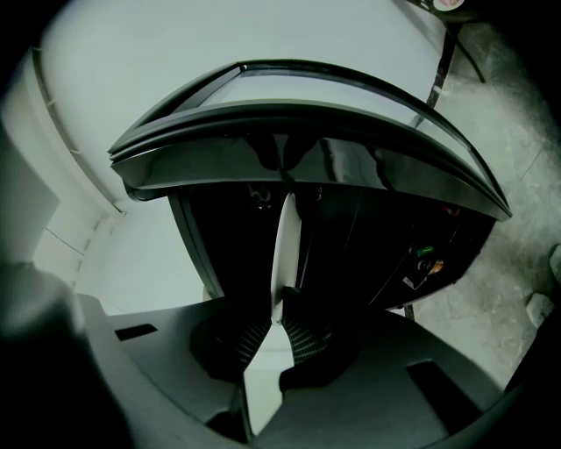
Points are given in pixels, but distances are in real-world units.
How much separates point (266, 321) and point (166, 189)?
158mm

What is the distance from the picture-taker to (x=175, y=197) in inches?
4.93

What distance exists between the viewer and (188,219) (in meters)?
0.14

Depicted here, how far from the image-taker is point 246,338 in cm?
6.9

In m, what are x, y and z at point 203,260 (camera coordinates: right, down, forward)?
(-0.113, 0.055, 0.175)

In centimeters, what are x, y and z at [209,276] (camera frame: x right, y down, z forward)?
(-11.7, 8.7, 19.2)

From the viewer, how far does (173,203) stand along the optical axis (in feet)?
0.42

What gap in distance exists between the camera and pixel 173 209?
0.436 ft

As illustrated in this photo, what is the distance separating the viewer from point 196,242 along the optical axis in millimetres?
158

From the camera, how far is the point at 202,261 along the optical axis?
17.6cm

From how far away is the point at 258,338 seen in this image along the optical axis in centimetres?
8.1

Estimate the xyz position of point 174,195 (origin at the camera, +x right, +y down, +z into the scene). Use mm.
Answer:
(-118, -32, 124)

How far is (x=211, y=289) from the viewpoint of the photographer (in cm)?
21.2
